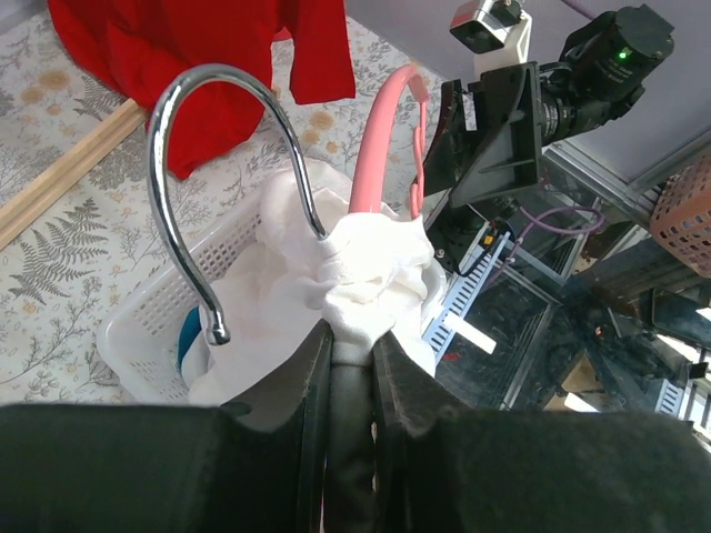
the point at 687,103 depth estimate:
27 inches
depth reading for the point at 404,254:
6 inches
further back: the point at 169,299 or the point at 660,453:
the point at 169,299
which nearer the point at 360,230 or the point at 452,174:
the point at 360,230
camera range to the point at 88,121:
25 inches
